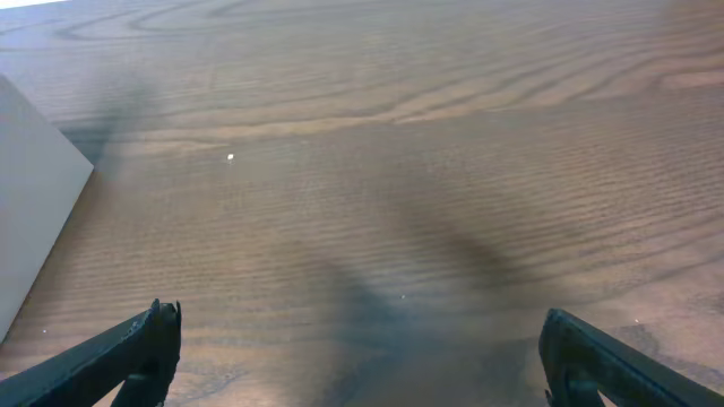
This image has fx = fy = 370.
**Question:** How far apart, point to point, are the surface at (x=182, y=202) and the surface at (x=436, y=69) (centimeters)? Roughly is fine. Spell it out.
**Answer:** Twenty-five centimetres

**Question:** For this image, determine the depth of the surface at (x=466, y=355). Give it in centimeters. Roughly is fine. Spell it out.
**Answer:** Nineteen centimetres

**Question:** Compared with the surface at (x=502, y=46), is the surface at (x=713, y=200) closer to the camera?
**Answer:** Yes

**Question:** Depth of the surface at (x=436, y=69) from the viewer (centimeters)? Roughly is fine. Spell it out.
**Answer:** Thirty-four centimetres

**Question:** How far into the scene is the surface at (x=299, y=228), counting from the camera (centimeters)? Roughly is fine. Spell it out.
**Answer:** Twenty-five centimetres

